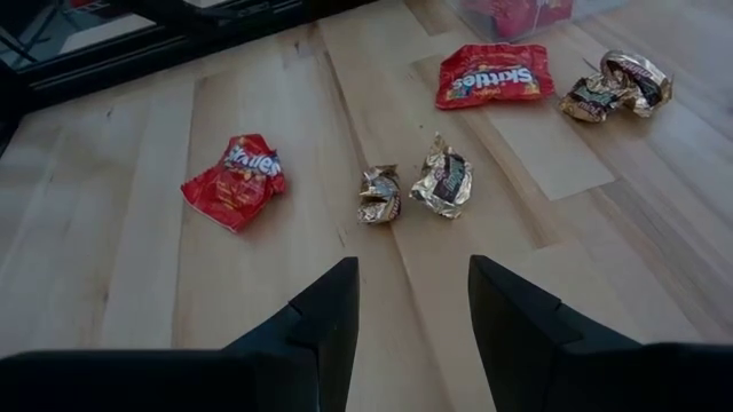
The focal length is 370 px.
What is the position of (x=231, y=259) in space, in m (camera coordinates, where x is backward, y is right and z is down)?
(-0.234, -0.086, 0.033)

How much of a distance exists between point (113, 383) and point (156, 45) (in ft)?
1.520

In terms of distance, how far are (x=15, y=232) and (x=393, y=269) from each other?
30.1 cm

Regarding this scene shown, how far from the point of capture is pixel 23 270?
26.2 cm

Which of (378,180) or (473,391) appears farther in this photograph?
(378,180)

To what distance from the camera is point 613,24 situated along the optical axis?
0.995 feet

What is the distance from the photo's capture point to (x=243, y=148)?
0.270 meters

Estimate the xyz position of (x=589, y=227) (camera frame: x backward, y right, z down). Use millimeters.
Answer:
(-201, 120, 11)

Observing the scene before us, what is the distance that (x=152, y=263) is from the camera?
0.244 meters

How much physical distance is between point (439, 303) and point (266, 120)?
0.212 metres

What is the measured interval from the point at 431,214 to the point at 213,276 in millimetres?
139

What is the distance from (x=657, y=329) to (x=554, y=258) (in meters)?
0.052

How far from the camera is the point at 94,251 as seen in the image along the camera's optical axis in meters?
0.260

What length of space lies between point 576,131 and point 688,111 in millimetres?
69

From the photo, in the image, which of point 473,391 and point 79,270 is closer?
point 473,391

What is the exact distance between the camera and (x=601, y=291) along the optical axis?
18.0 centimetres

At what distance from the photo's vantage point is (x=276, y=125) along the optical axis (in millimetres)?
307

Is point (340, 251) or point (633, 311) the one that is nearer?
point (633, 311)

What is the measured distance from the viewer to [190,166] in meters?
0.297

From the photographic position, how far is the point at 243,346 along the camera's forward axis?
0.194 ft

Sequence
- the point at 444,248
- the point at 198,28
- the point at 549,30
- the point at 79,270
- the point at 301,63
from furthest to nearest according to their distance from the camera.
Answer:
the point at 198,28, the point at 301,63, the point at 549,30, the point at 79,270, the point at 444,248

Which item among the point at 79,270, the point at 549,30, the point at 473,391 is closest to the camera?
the point at 473,391

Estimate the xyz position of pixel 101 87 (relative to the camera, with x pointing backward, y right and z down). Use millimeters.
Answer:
(-400, -291, -129)
